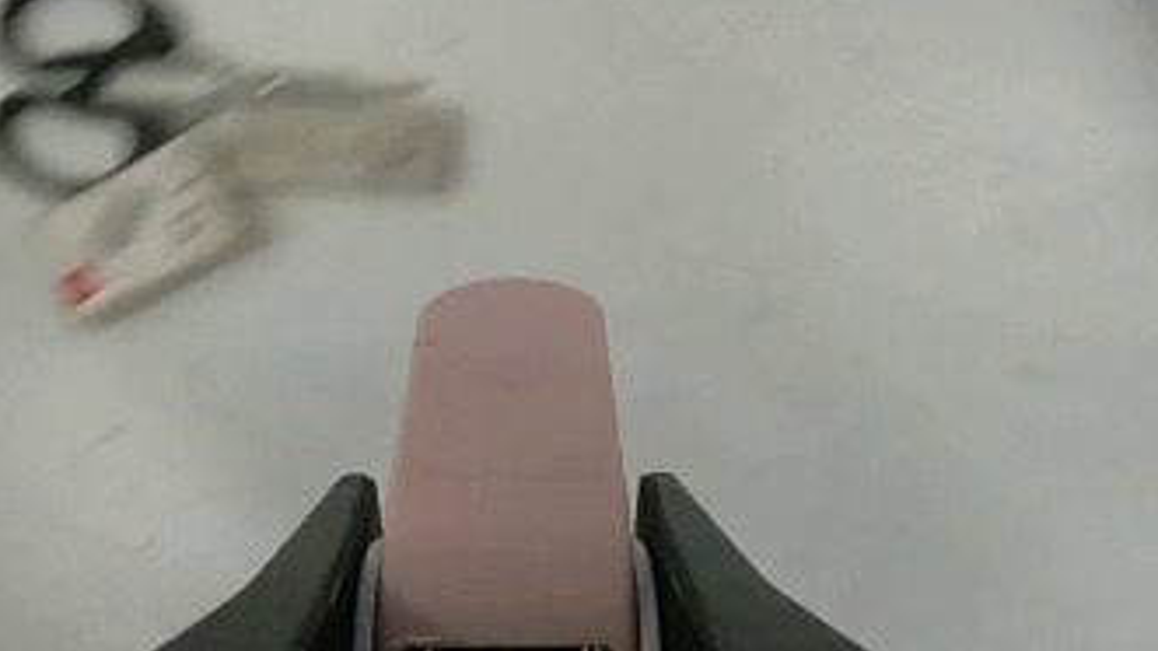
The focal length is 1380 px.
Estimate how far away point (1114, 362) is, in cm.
30.9
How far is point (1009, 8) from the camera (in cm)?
31.3
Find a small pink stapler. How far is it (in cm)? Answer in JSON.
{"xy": [505, 390], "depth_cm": 14.7}
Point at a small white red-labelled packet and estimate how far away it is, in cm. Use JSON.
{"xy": [166, 239], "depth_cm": 34.2}
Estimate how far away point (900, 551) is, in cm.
32.0
